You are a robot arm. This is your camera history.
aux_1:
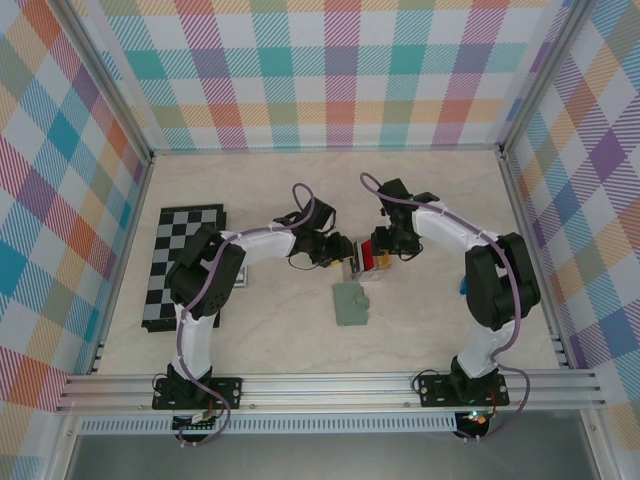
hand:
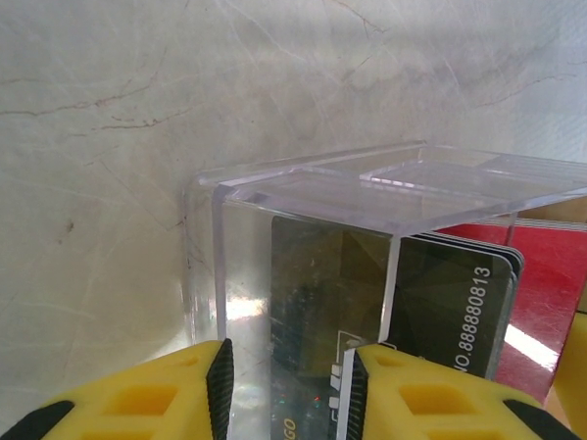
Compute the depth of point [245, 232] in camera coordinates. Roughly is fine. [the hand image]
102 millimetres
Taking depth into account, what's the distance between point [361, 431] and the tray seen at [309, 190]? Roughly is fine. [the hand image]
58 millimetres
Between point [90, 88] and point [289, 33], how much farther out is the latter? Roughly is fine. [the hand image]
24 millimetres
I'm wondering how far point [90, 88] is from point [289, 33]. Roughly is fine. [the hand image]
49 millimetres
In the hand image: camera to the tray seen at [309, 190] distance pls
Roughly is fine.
105 millimetres
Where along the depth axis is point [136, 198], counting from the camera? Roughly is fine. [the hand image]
81 millimetres
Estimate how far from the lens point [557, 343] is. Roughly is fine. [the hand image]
103 millimetres
